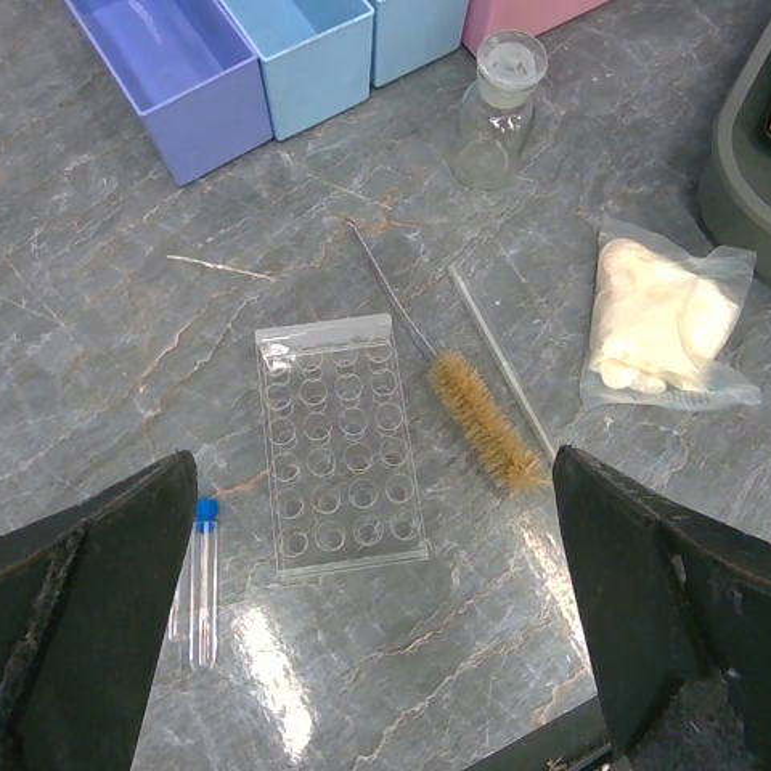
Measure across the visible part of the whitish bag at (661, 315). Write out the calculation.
Actual size ≈ 8.4 cm
Edges: (593, 312), (738, 319)
Size in pixels = sqrt((738 - 593)^2 + (319 - 312)^2) = 145 px
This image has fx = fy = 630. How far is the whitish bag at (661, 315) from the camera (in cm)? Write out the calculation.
Distance = focal length * actual size / size in pixels = 630 * 8.4 / 145 = 36.5 cm
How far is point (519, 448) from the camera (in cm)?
34.5
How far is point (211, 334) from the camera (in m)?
0.38
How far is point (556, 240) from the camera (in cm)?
40.3
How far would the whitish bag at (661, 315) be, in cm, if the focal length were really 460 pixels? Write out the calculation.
Distance = focal length * actual size / size in pixels = 460 * 8.4 / 145 = 26.6 cm
